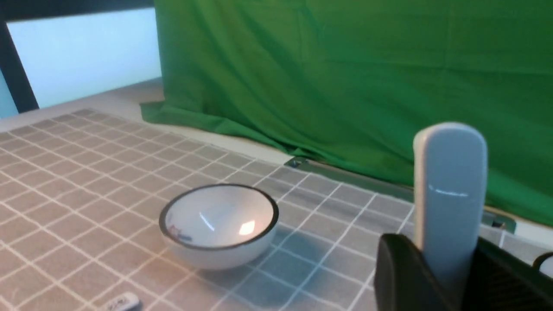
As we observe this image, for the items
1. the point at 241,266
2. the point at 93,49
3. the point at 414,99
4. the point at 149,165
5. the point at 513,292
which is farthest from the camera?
the point at 93,49

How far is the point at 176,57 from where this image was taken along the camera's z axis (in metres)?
0.681

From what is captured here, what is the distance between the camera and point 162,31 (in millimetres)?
677

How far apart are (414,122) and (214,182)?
10.75 inches

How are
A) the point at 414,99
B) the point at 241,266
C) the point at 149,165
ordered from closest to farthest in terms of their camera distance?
1. the point at 241,266
2. the point at 414,99
3. the point at 149,165

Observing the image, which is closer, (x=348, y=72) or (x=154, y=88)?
(x=348, y=72)

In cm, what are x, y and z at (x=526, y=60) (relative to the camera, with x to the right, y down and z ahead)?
(25.5, -10.7, 41.3)

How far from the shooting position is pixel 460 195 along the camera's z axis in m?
0.105

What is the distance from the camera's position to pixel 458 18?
0.432 meters

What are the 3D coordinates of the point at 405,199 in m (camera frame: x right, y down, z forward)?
(0.150, 0.046, 0.487)

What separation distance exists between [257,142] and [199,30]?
0.669 ft

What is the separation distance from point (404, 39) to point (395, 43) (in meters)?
0.011

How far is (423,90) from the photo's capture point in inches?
19.01

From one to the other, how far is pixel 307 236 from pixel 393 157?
0.621 ft

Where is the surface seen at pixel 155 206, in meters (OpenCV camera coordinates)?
(-0.155, 0.053, 0.473)

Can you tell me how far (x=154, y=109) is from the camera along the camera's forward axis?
75.9 cm

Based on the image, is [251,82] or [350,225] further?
[251,82]

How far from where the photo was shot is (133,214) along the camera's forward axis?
1.508 ft

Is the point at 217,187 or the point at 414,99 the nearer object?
the point at 217,187

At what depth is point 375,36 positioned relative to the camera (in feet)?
1.599

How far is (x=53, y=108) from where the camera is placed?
0.796 meters

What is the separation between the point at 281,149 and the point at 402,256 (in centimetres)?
51.6
